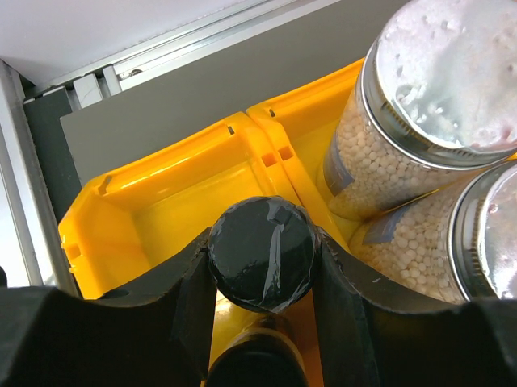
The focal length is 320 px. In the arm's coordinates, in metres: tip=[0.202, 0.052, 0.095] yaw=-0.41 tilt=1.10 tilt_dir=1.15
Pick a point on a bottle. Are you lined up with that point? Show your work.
Bottle: at (262, 254)
Going straight down, the gripper lands at: (264, 234)
Error right in the picture ≈ -0.001 m
Error up in the picture ≈ -0.011 m
Picture right, in the arm's axes = (cos(yaw), sin(yaw)) = (cos(-0.41), sin(-0.41)) = (0.917, -0.399)
Picture up, in the arm's axes = (-sin(yaw), cos(yaw)) = (0.399, 0.917)
Move = error right × picture right + error up × picture up = -0.001 × (0.917, -0.399) + (-0.011) × (0.399, 0.917) = (-0.005, -0.010) m
New position = tip + move = (0.202, 0.052) + (-0.005, -0.010) = (0.197, 0.042) m
Distance to move = √((-0.005)² + (-0.010)²) = 0.011 m
Lined up (within 0.02 m)? 0.011 < 0.02, so yes
